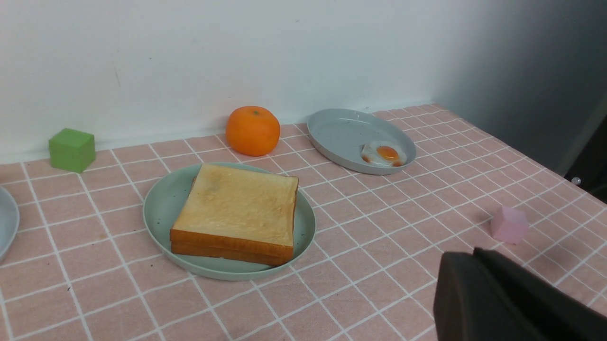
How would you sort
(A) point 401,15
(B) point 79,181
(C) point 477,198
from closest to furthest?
(B) point 79,181
(C) point 477,198
(A) point 401,15

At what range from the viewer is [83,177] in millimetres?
491

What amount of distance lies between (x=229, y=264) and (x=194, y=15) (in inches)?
12.24

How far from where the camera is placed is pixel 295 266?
1.491 feet

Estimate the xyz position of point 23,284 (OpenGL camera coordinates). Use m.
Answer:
(-0.238, -0.092, -0.363)

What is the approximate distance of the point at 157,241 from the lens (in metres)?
0.41

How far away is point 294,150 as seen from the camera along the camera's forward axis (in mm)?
656

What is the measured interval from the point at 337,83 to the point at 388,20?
0.447ft

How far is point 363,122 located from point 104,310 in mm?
542

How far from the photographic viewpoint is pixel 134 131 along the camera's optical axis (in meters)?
0.57

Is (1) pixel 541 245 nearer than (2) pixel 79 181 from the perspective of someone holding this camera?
No

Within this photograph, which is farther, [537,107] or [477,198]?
[537,107]

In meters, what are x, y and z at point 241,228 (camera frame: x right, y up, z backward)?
(-0.063, -0.051, -0.419)

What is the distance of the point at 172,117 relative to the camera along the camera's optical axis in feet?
1.96

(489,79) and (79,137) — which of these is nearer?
(79,137)

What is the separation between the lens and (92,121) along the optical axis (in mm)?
532

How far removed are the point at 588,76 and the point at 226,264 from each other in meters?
1.53

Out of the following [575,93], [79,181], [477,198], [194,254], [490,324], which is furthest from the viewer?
[575,93]

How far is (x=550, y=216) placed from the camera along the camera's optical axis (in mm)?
671

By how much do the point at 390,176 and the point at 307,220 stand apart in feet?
0.68

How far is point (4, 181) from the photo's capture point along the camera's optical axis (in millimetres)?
457

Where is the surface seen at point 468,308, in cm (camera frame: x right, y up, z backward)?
(3.4, -2.8, -9.0)

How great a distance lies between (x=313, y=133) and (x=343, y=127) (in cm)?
7.5
